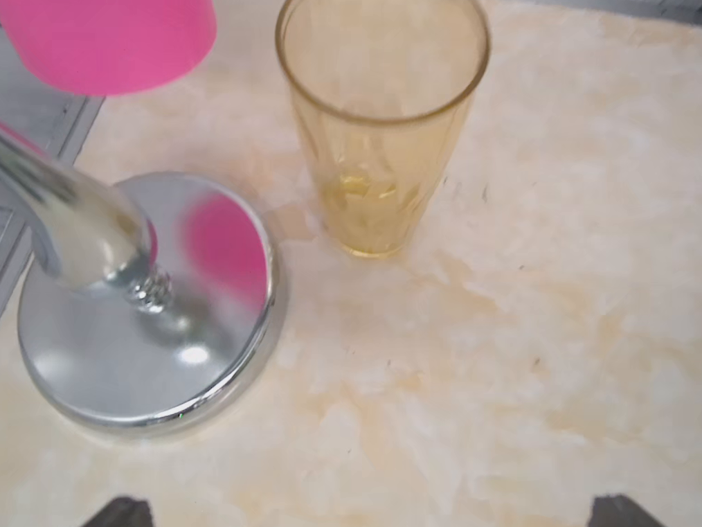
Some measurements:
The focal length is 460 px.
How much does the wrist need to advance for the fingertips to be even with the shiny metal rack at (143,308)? 130 mm
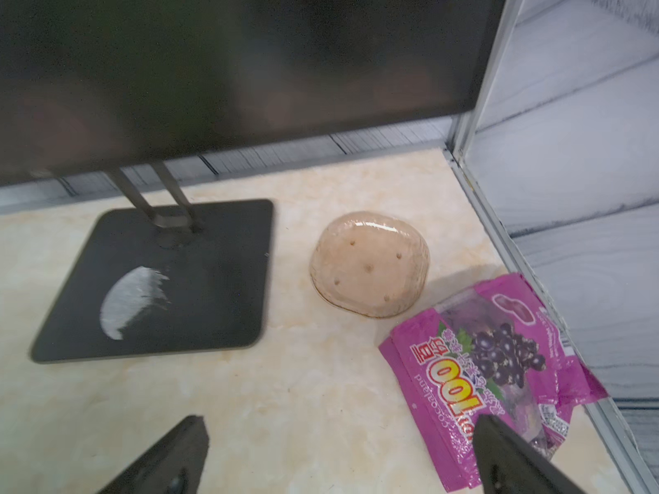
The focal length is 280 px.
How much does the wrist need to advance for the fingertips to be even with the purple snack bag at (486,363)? 106 mm
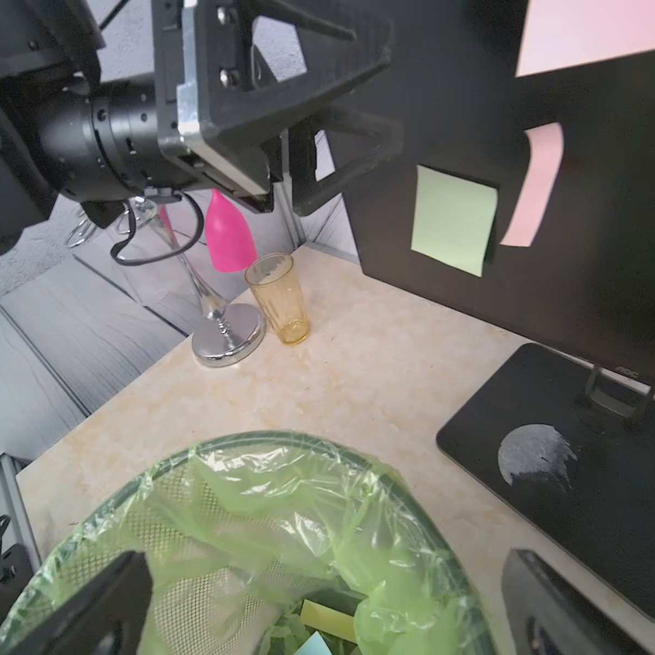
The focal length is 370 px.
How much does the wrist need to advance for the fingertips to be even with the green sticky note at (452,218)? 258 mm
